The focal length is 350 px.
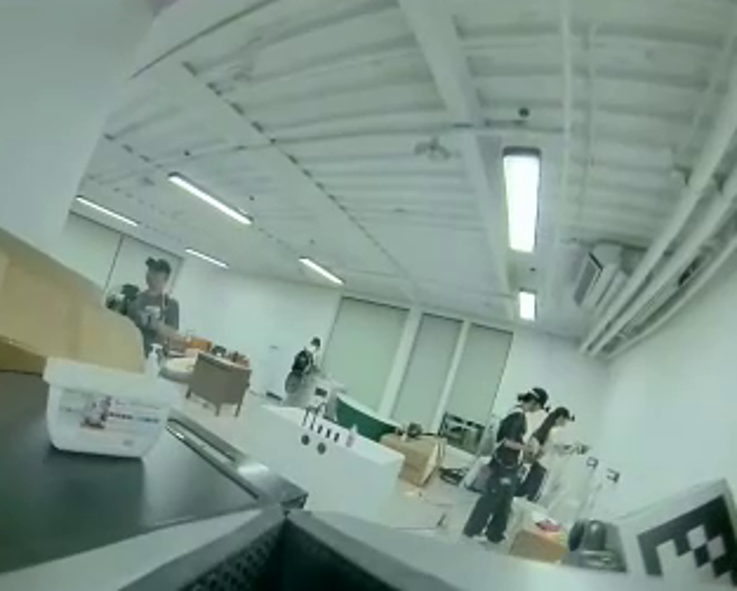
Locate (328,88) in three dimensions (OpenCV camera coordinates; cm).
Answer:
(-20.3, -132.4, 214.8)

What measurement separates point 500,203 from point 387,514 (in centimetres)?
295.3

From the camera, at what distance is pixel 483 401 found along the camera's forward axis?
15.040 ft

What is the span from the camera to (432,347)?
480.6 cm

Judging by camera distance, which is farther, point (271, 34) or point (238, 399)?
point (238, 399)

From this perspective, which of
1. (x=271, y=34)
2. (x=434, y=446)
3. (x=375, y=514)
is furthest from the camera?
(x=434, y=446)

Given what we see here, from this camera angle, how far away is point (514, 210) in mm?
2260

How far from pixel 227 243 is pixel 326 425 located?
3.181 meters

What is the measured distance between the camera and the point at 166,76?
79.22 inches

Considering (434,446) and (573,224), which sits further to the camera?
(434,446)

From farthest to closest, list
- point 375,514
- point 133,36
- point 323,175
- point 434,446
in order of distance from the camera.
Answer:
point 434,446 > point 323,175 > point 375,514 > point 133,36

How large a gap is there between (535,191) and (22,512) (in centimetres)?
232.1

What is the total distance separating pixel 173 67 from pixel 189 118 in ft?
2.514

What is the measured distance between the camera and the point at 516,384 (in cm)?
454.2

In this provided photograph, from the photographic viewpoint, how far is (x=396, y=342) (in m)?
4.783

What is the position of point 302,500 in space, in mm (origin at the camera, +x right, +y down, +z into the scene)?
(-202, 705, 1088)

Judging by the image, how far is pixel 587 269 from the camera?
308.1 cm

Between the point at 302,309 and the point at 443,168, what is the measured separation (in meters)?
2.963

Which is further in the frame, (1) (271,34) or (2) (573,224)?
(2) (573,224)

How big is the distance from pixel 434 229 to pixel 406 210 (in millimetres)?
392

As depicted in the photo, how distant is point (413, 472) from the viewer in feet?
14.307

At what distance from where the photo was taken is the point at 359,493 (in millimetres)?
2880

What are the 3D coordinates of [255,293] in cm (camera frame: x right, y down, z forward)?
(-167.5, -5.8, 515.6)
